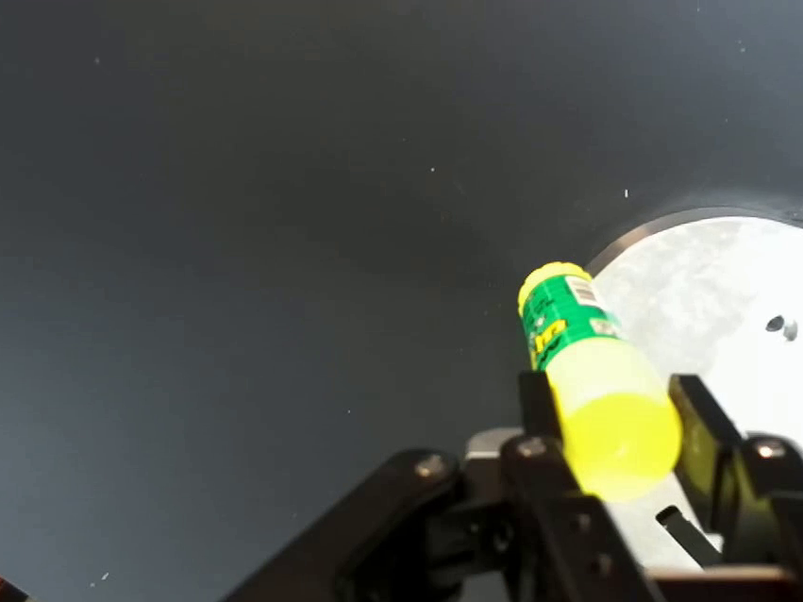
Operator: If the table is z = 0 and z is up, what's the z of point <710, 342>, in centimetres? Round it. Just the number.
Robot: 2
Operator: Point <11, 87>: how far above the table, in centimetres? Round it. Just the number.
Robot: 0
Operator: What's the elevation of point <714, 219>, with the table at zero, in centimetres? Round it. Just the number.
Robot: 2
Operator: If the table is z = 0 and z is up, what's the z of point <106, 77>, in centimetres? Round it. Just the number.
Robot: 0
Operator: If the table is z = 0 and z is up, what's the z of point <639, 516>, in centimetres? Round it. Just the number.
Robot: 2
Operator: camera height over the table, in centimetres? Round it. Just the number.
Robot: 29
